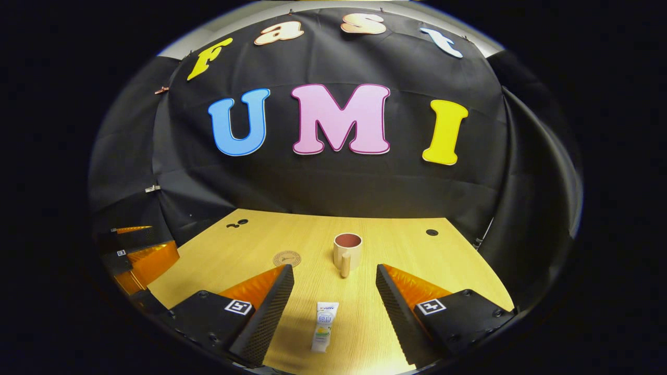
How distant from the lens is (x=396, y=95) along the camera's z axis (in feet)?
1.597

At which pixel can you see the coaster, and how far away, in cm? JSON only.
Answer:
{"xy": [287, 258], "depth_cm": 47.0}

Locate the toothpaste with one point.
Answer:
(324, 326)

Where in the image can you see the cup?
(347,247)

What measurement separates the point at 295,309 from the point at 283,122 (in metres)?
0.662

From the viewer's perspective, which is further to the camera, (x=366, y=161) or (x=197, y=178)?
(x=197, y=178)

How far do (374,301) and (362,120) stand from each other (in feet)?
2.047

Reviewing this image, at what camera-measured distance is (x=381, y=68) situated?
439mm

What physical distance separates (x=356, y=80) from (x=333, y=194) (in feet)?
1.735

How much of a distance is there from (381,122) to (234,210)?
0.901 meters

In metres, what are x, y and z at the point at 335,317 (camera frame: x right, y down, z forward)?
(0.003, 0.299, 0.258)

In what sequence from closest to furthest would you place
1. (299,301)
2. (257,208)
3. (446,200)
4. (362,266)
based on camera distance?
(299,301) < (362,266) < (446,200) < (257,208)

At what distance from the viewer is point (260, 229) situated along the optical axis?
649 mm

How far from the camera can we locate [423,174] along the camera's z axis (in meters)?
0.613

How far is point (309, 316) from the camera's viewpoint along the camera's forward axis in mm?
261

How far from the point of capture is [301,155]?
2.027ft

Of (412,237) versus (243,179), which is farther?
(243,179)

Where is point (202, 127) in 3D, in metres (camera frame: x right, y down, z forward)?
(-0.629, -0.349, 0.559)

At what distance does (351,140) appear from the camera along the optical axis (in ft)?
1.900

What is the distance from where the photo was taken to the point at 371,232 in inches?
24.44
